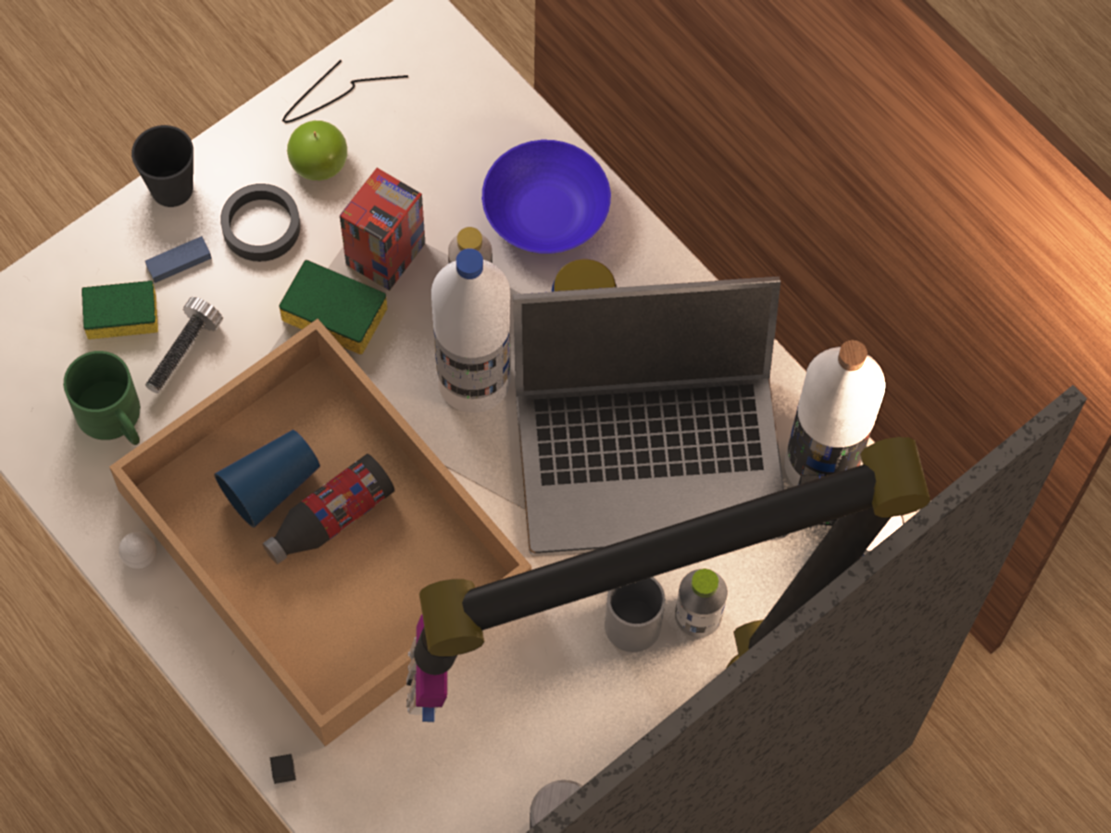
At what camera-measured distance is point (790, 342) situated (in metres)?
3.581

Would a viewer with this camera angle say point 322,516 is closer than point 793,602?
No

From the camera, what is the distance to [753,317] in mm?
2934

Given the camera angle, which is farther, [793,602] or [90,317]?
[90,317]

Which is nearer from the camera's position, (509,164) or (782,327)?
(509,164)

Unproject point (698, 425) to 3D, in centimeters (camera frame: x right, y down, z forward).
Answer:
(17.0, 1.0, 300.7)

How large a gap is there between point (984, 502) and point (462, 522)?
0.674 m

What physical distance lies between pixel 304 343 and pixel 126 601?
0.365 m

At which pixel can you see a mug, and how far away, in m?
(635,615), 2.921 m

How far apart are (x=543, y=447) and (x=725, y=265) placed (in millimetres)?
703

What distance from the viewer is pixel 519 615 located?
238.4 cm

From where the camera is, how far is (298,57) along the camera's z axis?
409.0 centimetres

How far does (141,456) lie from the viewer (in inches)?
115.04

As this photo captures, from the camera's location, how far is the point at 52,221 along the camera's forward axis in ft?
13.006

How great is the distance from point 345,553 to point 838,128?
776 mm

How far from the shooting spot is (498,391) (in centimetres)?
299.7

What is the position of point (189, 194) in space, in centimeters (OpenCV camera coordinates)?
(-45.2, -27.4, 312.6)

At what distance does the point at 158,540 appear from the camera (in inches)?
116.01
